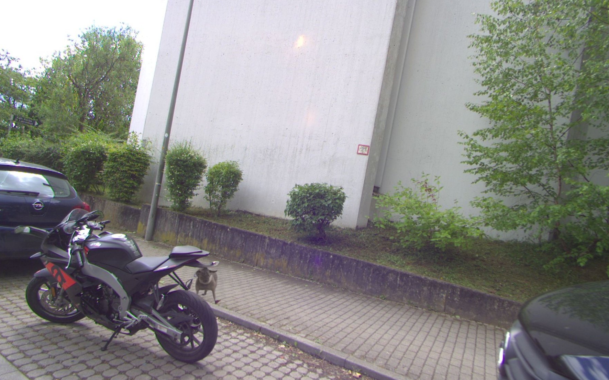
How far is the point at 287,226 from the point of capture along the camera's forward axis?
24.9 feet

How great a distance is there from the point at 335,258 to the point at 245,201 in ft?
11.4

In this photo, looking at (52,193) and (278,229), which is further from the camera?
(278,229)

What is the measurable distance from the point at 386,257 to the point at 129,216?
6568 millimetres

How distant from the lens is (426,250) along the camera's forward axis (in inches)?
254

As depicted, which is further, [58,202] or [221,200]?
[221,200]

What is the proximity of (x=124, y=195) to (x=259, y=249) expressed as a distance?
4794mm

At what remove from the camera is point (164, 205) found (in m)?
8.59

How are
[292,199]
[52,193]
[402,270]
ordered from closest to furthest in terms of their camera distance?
[52,193]
[402,270]
[292,199]

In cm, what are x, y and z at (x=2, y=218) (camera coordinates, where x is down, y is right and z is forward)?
(34, -364, 403)

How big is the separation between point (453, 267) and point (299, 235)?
9.56 feet

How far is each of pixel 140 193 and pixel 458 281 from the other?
28.7 feet

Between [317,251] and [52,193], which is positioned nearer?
[52,193]

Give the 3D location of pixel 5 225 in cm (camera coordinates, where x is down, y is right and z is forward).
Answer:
(42, -364, 406)

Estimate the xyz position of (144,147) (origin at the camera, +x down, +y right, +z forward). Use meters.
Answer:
(-1.23, -4.84, 10.20)

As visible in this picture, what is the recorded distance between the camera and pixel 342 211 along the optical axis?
6.46 meters

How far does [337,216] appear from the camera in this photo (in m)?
6.68

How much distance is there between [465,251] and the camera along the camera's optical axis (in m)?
6.64

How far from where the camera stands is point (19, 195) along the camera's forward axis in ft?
13.7

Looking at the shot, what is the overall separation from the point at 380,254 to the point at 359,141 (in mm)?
2588

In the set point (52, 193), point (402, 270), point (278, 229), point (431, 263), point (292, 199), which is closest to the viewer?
point (52, 193)

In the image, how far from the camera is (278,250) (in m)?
6.50

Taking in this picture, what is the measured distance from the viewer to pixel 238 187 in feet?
27.4
